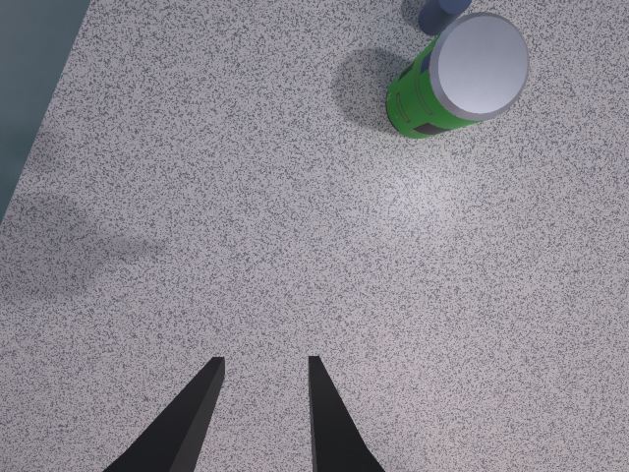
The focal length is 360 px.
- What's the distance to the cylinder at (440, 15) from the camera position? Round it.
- 30cm
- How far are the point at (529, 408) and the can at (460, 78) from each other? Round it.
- 38cm
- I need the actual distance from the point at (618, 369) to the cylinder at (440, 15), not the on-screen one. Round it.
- 42cm
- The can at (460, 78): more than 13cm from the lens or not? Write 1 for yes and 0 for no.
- 1
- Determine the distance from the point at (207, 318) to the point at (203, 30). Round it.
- 27cm
